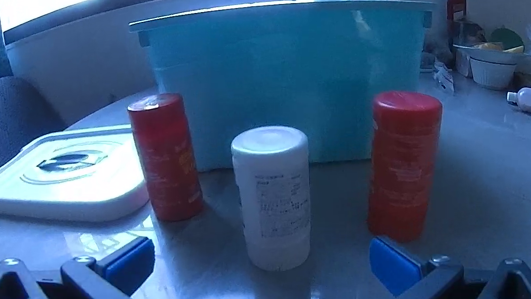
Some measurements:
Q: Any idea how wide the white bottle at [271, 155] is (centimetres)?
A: The white bottle at [271, 155]: about 4 cm.
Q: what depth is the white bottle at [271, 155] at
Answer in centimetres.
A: Maybe 19 cm.
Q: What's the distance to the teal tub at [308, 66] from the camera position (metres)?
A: It's 0.30 m away.
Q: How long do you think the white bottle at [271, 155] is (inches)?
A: Somewhere around 4 in.
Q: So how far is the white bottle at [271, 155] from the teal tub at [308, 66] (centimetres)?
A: Around 14 cm, point to point.
